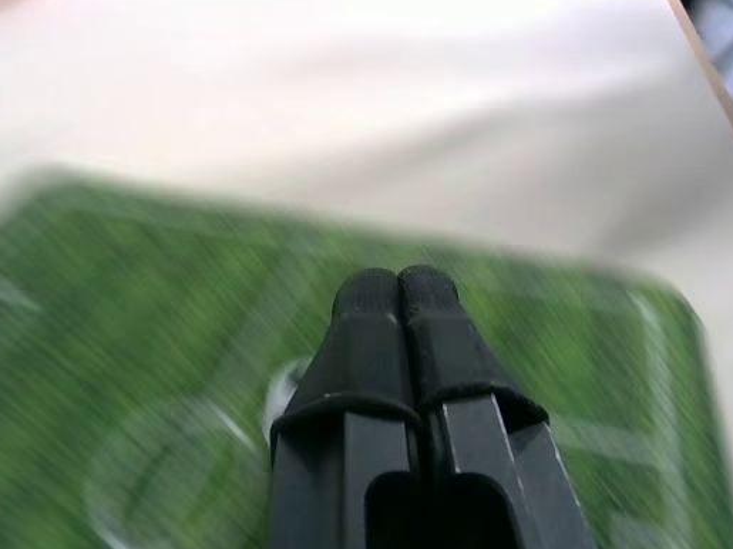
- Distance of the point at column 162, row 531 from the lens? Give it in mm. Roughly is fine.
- Approx. 120 mm.
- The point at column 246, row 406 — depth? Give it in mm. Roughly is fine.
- Approx. 144 mm.
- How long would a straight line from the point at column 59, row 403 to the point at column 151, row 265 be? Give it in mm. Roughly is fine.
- Approx. 56 mm.
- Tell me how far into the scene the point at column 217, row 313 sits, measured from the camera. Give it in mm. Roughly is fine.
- Approx. 169 mm.
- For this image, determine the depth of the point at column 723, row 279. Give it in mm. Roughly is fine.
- Approx. 176 mm.
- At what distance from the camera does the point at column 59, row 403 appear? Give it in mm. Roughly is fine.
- Approx. 146 mm.
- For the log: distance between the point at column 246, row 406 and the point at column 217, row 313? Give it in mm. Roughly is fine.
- Approx. 37 mm.
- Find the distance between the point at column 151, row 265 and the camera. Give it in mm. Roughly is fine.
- Approx. 187 mm.
